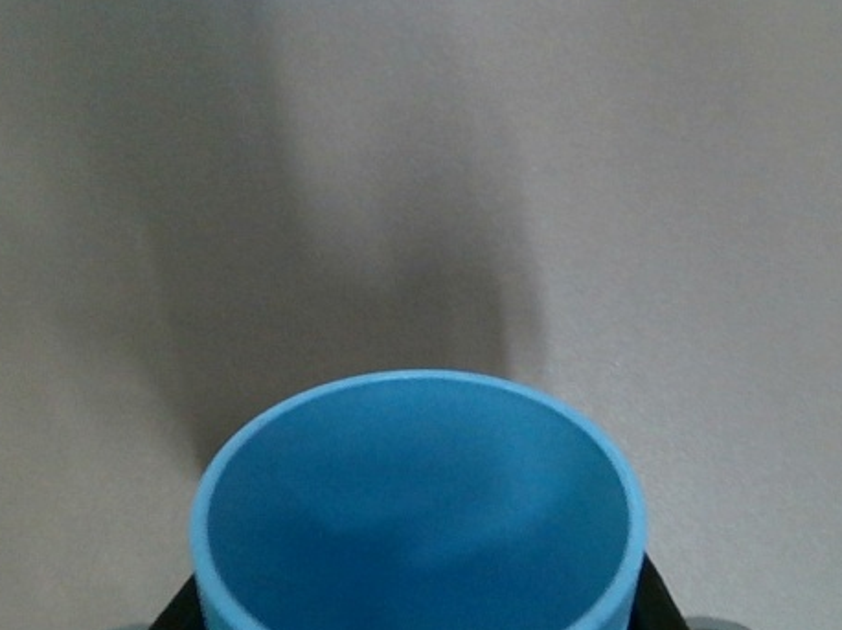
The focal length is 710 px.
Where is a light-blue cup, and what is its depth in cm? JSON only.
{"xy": [418, 540], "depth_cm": 17.0}
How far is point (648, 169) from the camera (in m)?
0.20
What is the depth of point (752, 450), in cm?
21.8
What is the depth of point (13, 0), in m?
0.18
